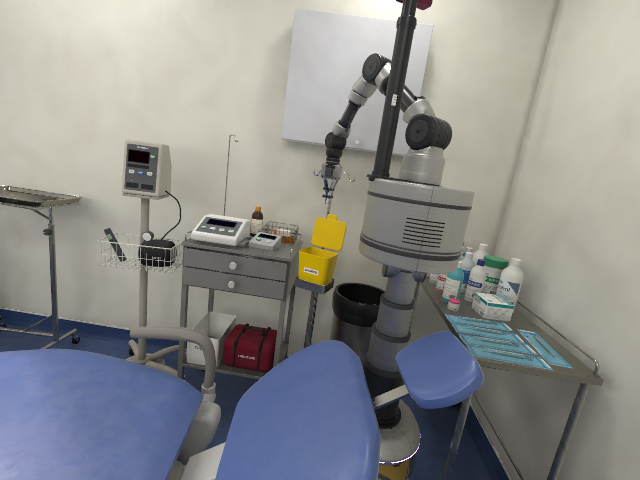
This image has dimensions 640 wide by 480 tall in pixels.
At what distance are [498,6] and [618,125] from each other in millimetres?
920

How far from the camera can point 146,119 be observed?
188.4 cm

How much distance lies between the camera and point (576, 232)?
1266 millimetres

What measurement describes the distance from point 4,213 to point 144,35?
1.417m

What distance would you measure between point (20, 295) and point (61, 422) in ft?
6.168

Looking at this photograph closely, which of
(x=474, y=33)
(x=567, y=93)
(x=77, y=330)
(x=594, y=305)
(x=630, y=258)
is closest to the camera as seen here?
(x=630, y=258)

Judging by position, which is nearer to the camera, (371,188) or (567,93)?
(371,188)

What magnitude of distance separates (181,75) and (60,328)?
181.9 cm

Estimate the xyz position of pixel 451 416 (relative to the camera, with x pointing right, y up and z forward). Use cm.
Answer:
(76.0, -102.1, 191.6)

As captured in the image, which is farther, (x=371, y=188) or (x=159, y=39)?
(x=159, y=39)

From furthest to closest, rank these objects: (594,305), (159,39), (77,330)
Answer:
(77,330) > (159,39) > (594,305)

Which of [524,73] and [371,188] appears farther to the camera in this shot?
[524,73]

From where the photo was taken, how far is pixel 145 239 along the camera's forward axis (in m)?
1.559

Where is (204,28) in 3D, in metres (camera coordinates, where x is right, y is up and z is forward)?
(-0.614, 1.125, 1.762)

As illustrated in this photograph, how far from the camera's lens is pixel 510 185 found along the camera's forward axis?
1.808 meters

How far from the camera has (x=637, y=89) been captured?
1.087m

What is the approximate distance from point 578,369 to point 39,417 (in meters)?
1.535

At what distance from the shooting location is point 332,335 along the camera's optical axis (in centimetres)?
165.6

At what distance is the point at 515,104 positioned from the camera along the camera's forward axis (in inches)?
67.85

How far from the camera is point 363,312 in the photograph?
151.5 cm

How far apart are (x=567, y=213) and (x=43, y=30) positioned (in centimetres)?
277.3

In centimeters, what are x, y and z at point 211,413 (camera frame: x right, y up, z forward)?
(-35.9, -57.5, 109.8)

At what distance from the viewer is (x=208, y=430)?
3.561 ft
